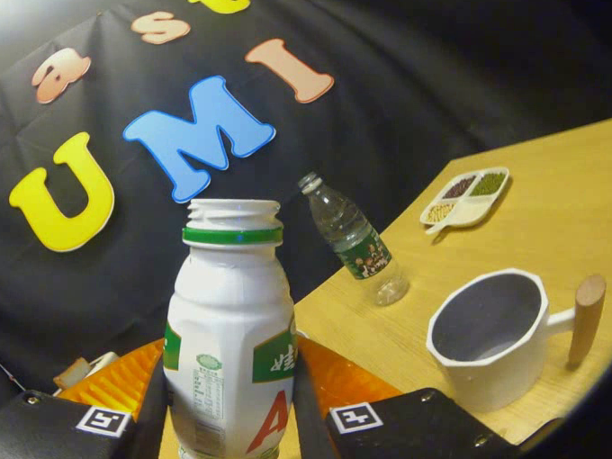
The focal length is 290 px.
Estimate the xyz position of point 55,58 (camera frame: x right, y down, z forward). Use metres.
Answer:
(-0.856, -0.742, 0.594)

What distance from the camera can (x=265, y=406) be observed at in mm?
99

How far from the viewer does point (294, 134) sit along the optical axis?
0.794 metres

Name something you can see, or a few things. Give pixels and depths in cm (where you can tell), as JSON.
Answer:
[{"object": "tabletop", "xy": [568, 184]}, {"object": "bottle", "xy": [231, 336], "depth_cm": 9.3}]

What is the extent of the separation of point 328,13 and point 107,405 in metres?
1.219

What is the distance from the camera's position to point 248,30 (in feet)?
2.562

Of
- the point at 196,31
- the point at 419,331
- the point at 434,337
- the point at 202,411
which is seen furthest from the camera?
the point at 196,31

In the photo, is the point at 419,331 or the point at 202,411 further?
the point at 419,331

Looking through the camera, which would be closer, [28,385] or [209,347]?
[209,347]

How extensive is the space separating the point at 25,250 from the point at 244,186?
673mm

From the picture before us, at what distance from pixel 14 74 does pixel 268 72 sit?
3.301ft

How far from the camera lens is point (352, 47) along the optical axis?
0.820 m

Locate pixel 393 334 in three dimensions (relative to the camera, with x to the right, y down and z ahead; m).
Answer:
(0.112, 0.141, 0.325)

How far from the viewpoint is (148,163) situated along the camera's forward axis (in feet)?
2.221

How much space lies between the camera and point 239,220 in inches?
4.03

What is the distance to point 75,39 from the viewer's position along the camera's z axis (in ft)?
2.026

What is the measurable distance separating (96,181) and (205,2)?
0.894 meters

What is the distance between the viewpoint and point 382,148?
2.826 feet
